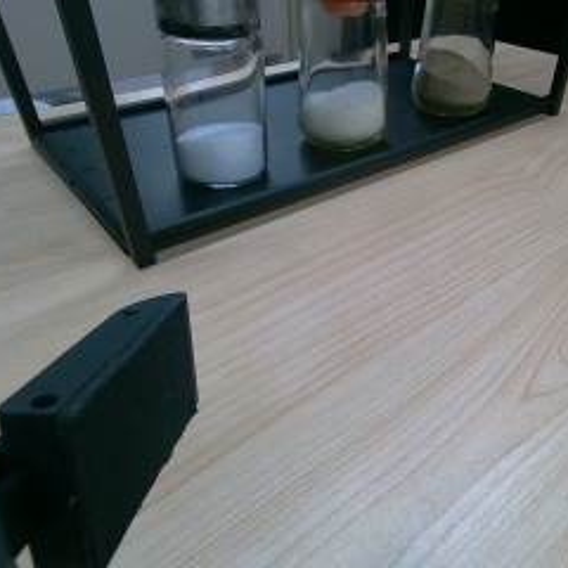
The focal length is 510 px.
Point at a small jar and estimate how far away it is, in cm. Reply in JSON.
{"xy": [344, 31], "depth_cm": 33.4}
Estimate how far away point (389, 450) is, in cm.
18.3
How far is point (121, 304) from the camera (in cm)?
24.4
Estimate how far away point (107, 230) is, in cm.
29.1
